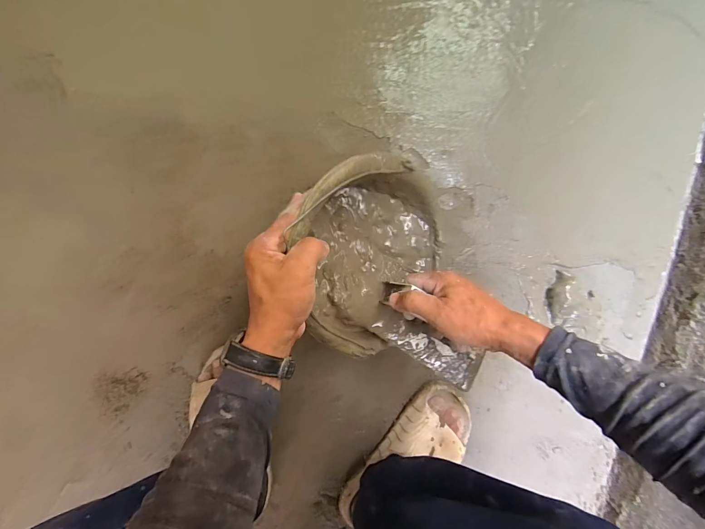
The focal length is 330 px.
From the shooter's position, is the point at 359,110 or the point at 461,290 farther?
the point at 359,110

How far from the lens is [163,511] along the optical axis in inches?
9.69

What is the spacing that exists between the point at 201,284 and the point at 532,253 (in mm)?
615

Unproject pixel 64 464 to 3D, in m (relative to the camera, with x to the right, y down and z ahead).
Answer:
(-0.456, 0.317, 0.519)

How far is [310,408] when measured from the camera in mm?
578

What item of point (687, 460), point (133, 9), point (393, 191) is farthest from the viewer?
point (133, 9)

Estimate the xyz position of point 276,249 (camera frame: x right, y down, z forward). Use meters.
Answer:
(-0.073, -0.015, 0.312)

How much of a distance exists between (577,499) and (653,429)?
555 mm

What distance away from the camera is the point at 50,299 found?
52.0cm

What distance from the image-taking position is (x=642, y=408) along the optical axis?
0.27m

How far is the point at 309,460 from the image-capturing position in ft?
1.89

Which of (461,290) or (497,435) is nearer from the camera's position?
(461,290)

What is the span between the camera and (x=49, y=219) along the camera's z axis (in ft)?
1.71

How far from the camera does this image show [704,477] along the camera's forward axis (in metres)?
0.24

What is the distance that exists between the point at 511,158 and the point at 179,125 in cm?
59.8

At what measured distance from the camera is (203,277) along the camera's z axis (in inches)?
21.84

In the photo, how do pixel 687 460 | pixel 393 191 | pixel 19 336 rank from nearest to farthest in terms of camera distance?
1. pixel 687 460
2. pixel 393 191
3. pixel 19 336

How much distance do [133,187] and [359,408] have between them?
21.29 inches

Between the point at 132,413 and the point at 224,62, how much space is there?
24.38 inches

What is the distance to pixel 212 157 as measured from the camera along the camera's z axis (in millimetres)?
555

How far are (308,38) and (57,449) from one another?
0.81 metres

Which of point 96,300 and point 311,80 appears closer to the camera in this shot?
point 96,300

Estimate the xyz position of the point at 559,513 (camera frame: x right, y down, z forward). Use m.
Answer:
(0.155, 0.186, 0.245)
